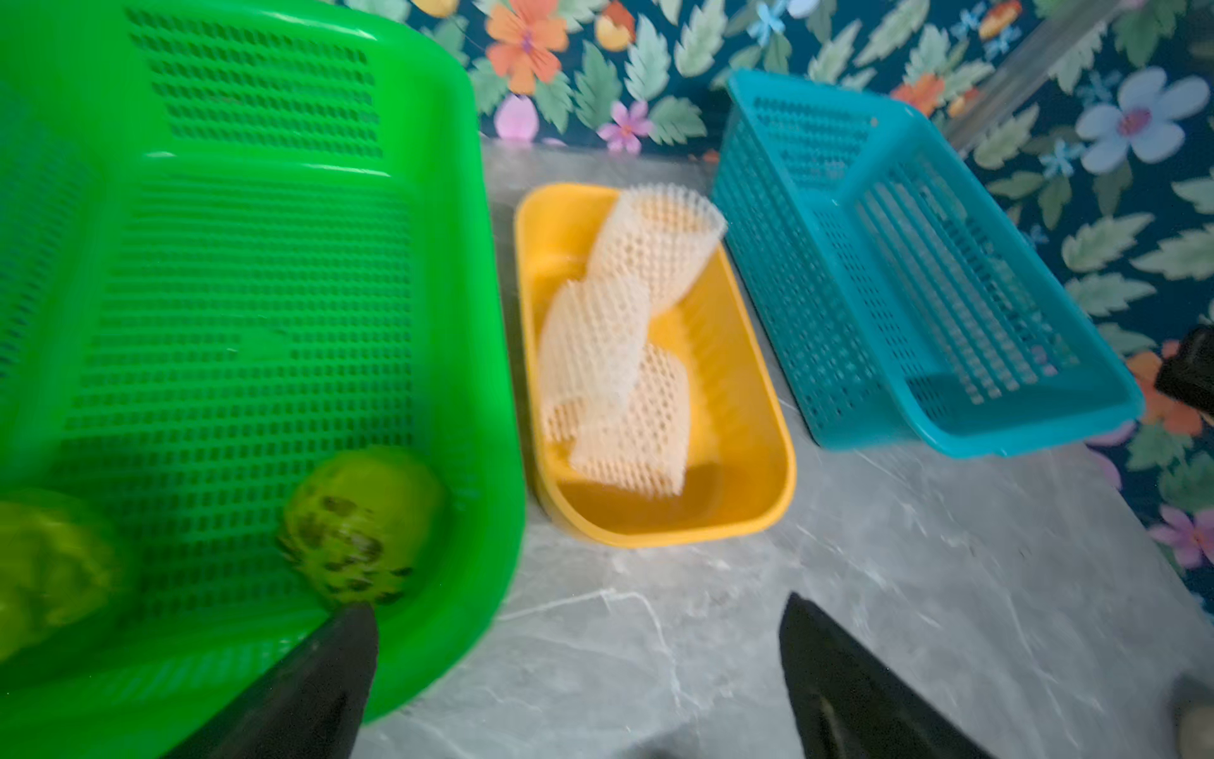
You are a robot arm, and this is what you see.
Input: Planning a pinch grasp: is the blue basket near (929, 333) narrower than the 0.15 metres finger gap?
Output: No.
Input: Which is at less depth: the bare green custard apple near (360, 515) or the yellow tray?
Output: The bare green custard apple.
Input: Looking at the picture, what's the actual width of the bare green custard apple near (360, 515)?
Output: 0.058 metres.
